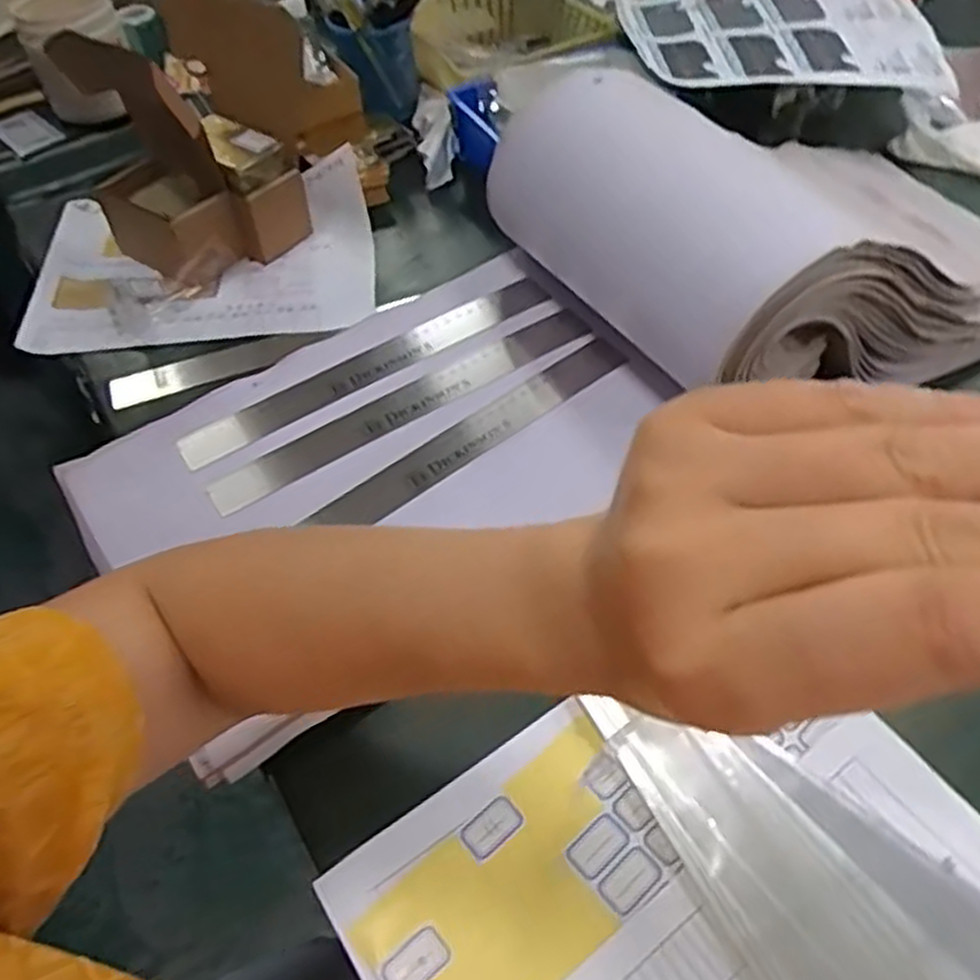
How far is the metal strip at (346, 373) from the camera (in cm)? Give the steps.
Edges: (181, 459), (534, 287)
Physical size ≈ 28.7 cm
Apparent size = √((534 − 181)² + (459 − 287)²) = 393 px
Focal length ≈ 810 px
Distance from the camera = focal length × physical size / apparent size = 810 × 28.7 / 393 = 59.2 cm
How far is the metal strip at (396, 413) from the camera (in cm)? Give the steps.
Edges: (211, 503), (574, 318)
Physical size ≈ 28.6 cm
Apparent size = √((574 − 211)² + (503 − 318)²) = 407 px
Distance from the camera = focal length × physical size / apparent size = 810 × 28.6 / 407 = 56.9 cm
